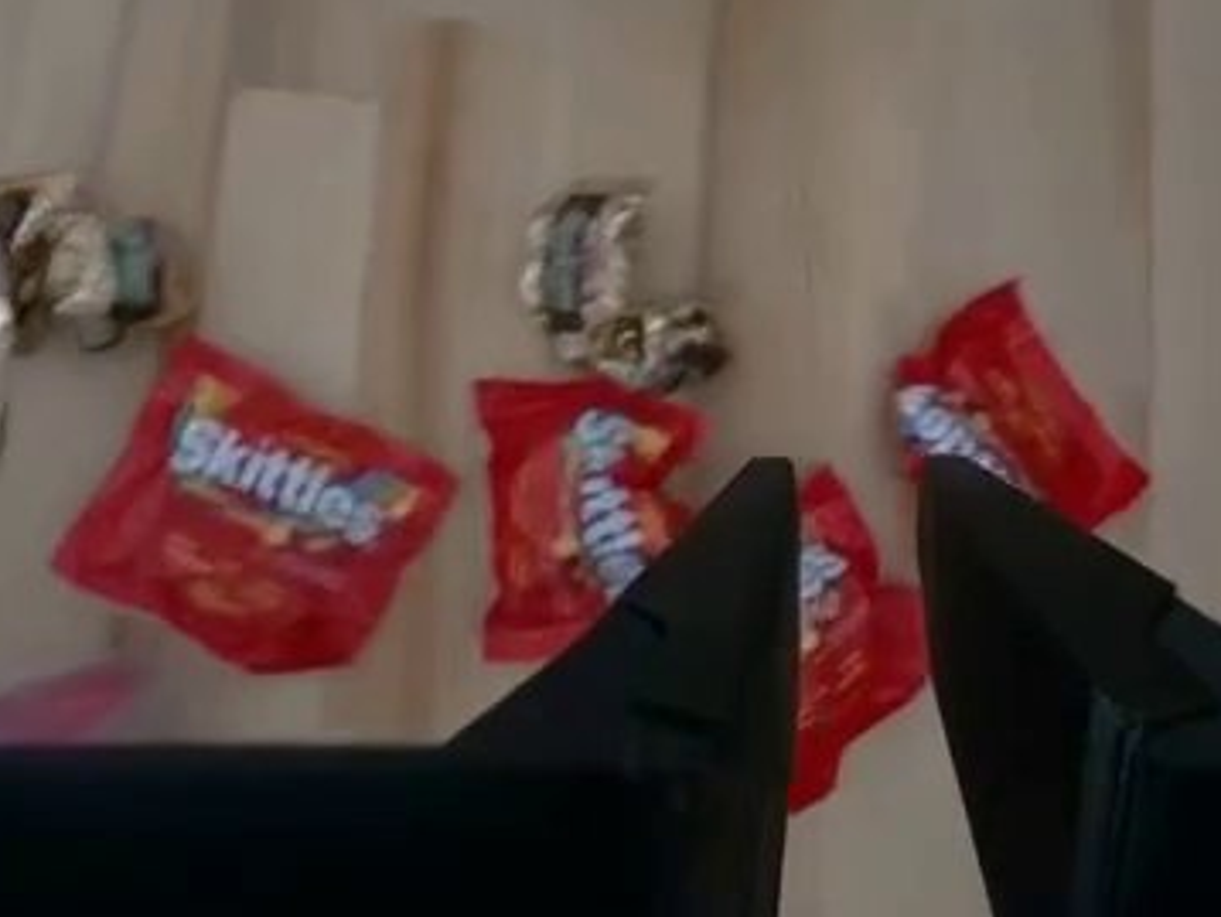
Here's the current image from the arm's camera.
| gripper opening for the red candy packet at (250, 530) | 0.080 meters. |
